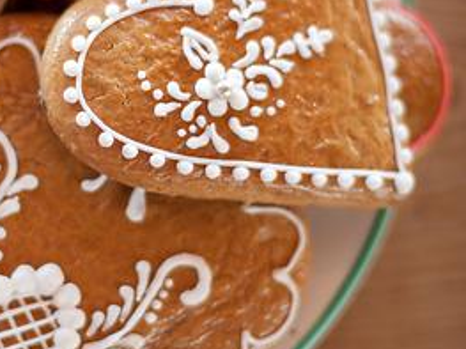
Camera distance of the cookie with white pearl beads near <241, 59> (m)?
Around 0.332 metres
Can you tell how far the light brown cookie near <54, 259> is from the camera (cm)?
Around 34.2 centimetres
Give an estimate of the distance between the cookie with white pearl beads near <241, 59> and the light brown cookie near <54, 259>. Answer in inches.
Around 2.8 inches
